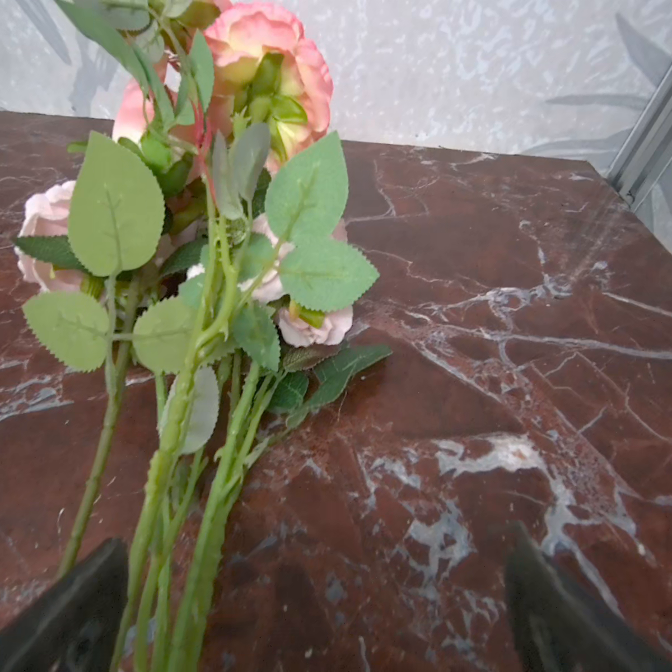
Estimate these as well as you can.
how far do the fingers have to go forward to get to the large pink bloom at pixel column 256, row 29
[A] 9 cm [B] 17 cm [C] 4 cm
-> [B]
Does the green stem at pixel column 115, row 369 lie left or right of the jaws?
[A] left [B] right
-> [A]
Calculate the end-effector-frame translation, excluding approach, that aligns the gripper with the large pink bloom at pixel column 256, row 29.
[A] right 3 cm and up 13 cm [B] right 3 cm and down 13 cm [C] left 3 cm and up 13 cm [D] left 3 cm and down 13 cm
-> [C]
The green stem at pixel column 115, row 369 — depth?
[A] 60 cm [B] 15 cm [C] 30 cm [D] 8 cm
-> [B]
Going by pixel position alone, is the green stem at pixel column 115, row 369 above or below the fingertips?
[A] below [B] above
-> [B]
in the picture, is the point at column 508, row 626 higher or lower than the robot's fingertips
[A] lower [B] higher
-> [A]
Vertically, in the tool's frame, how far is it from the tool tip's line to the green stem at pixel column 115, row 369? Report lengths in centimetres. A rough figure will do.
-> Up 1 cm
